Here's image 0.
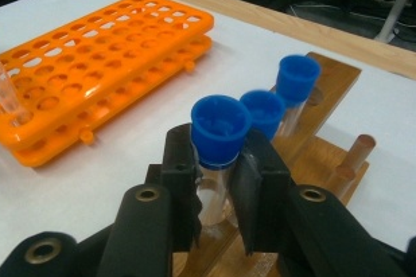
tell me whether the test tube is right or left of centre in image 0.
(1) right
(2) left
1
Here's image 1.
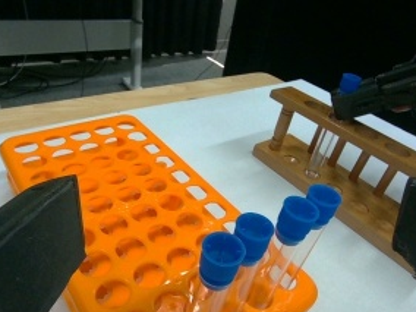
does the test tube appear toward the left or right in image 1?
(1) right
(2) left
1
